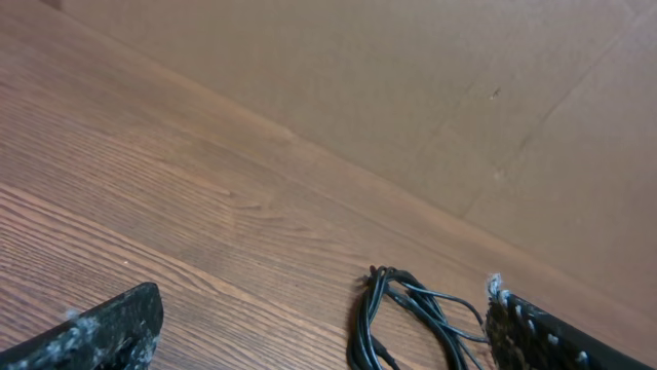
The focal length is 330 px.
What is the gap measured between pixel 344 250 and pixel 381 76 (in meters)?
0.31

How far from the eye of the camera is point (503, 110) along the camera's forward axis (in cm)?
56.2

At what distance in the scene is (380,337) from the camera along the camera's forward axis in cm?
32.1

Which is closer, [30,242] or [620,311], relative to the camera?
[30,242]

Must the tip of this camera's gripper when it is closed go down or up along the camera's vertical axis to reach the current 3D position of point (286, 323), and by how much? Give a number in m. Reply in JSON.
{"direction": "down", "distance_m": 0.085}

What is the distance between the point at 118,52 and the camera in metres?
0.54

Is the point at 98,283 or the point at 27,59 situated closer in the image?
the point at 98,283

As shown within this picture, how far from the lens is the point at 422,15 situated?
1.664 ft

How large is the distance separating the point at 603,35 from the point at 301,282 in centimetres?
57.2

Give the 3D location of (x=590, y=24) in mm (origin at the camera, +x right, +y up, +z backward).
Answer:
(390, 241, -493)

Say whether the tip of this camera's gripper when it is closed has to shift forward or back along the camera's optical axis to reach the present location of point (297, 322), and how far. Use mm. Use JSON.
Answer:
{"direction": "forward", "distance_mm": 197}

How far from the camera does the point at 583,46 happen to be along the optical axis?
50.7 centimetres

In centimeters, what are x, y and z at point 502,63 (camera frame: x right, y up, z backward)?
(27.6, 19.6, -52.8)

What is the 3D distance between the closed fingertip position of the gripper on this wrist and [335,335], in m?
0.23

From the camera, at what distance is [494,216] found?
65.5cm

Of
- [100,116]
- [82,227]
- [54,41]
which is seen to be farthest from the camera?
[54,41]

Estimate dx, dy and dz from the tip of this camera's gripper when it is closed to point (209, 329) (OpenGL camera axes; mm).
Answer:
(-89, -75, -155)

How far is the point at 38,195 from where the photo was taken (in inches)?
10.62

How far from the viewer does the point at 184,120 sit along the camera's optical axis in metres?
0.47

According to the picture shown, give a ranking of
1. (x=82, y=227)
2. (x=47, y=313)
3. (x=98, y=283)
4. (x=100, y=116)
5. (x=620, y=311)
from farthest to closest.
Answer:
(x=620, y=311) > (x=100, y=116) > (x=82, y=227) > (x=98, y=283) > (x=47, y=313)

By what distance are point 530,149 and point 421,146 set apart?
19.2cm

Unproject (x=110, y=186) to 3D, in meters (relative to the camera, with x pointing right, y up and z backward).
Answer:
(-0.207, -0.001, -0.313)

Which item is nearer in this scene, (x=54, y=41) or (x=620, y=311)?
(x=54, y=41)

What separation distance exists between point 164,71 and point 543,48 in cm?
61.6

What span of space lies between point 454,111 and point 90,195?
1.724ft

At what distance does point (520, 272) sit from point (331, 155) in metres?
0.40

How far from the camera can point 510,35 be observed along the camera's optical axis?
50.9cm
